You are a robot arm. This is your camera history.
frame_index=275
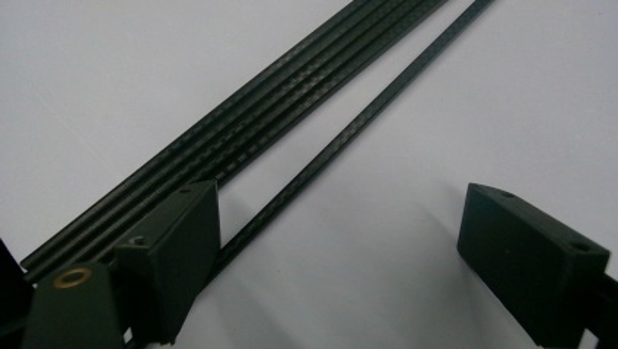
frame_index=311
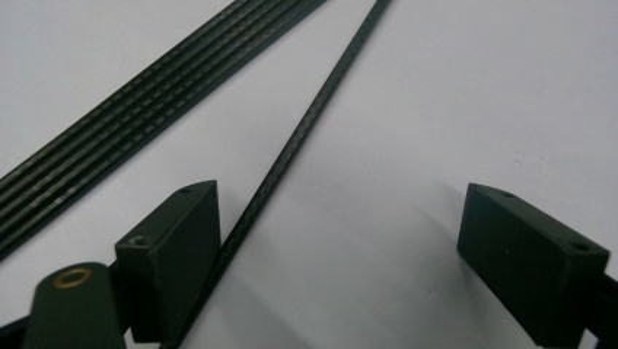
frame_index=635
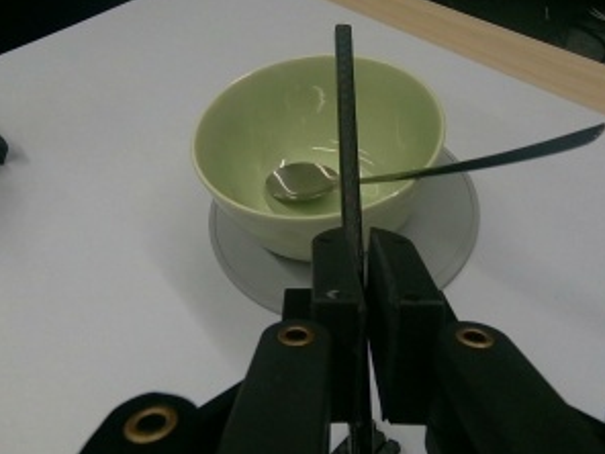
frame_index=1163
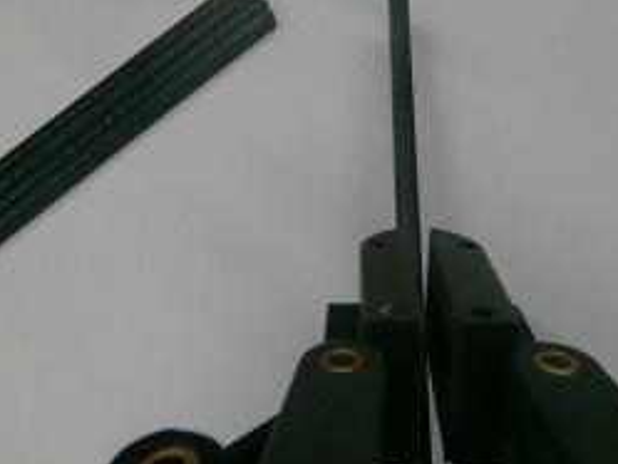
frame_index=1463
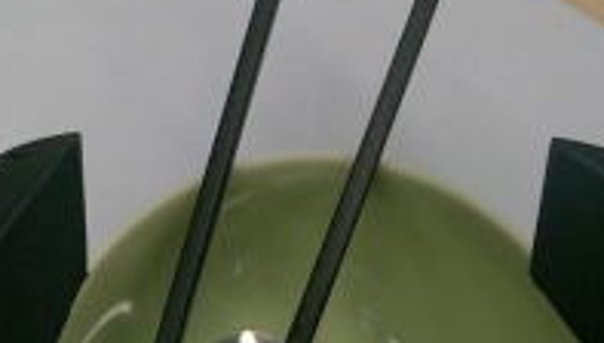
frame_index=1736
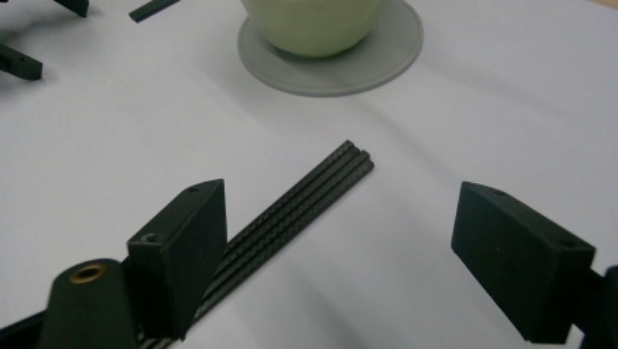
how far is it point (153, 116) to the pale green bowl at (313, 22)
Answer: 13.9 cm
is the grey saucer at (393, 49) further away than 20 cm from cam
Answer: yep
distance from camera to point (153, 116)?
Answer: 24.2 cm
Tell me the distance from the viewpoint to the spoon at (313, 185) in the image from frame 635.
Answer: 26.2 cm
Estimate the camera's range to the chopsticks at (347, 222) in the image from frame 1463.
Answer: 16.9 cm
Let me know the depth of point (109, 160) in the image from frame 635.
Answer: 32.6 cm
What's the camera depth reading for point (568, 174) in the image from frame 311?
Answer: 11.7 cm
